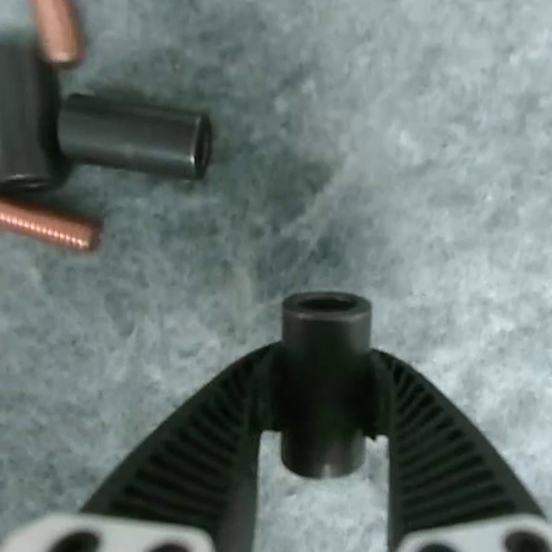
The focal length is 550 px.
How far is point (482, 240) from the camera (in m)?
0.153
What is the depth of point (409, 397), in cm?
10.8
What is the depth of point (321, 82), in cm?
15.3
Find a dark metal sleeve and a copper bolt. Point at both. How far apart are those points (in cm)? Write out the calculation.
Dark metal sleeve: pixel (116, 135), depth ~ 13.6 cm
Copper bolt: pixel (54, 14), depth ~ 14.2 cm
Offset across the image ~ 3.8 cm
Depth offset = 14.2 - 13.6 = 0.6 cm
Distance = sqrt(offset across the image**2 + depth offset**2) = sqrt(3.8**2 + 0.6**2) = 3.8 cm
